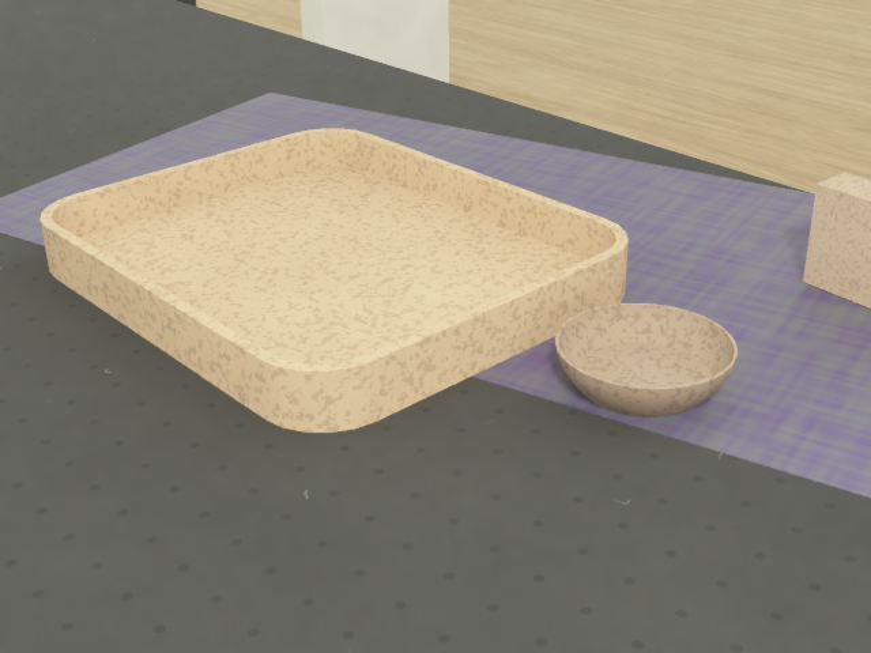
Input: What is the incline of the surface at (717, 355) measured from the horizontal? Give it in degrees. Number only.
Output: 61
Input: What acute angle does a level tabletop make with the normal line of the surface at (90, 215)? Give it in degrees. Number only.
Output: 0
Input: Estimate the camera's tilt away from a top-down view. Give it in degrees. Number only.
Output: 62
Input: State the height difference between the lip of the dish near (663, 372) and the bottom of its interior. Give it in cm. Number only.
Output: 1.2
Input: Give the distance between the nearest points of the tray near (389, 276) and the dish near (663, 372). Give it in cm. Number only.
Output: 1.5
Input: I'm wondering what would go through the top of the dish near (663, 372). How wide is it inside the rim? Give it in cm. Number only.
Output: 5.8
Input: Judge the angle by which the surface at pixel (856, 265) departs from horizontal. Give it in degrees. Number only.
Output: 90
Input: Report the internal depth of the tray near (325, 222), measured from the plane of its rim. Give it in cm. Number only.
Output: 1.8
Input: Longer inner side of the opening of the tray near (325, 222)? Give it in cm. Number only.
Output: 19.2
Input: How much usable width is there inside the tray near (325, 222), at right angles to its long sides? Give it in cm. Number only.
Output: 15.7
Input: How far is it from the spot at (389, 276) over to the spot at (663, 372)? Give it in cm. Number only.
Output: 12.3
